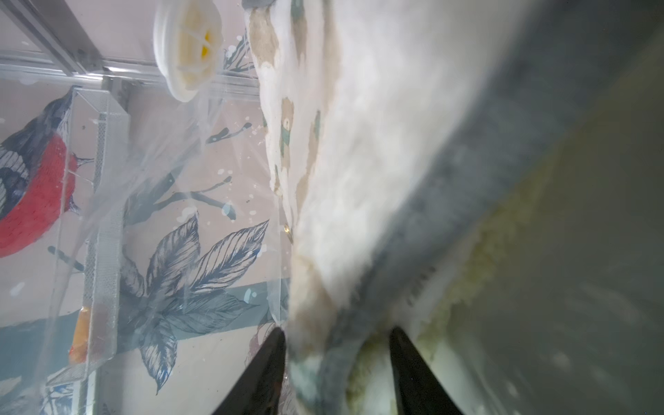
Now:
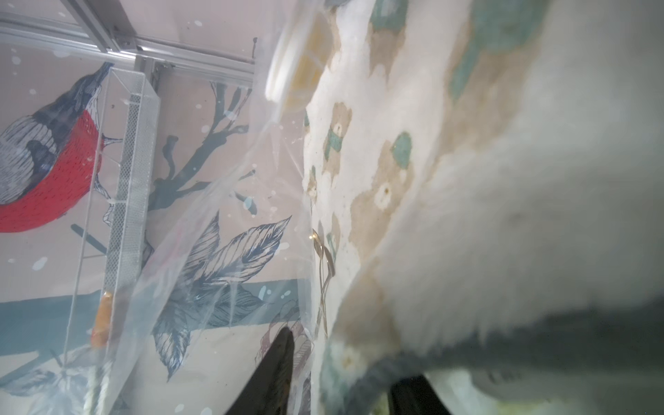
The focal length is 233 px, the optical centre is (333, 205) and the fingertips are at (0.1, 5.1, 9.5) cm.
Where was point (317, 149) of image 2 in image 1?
[276, 148]
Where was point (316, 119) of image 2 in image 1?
[272, 118]
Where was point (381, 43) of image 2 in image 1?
[300, 32]
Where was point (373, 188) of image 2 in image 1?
[307, 171]
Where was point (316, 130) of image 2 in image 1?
[273, 129]
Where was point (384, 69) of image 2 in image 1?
[304, 56]
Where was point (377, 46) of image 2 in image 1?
[298, 36]
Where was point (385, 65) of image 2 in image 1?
[303, 52]
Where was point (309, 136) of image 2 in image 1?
[269, 136]
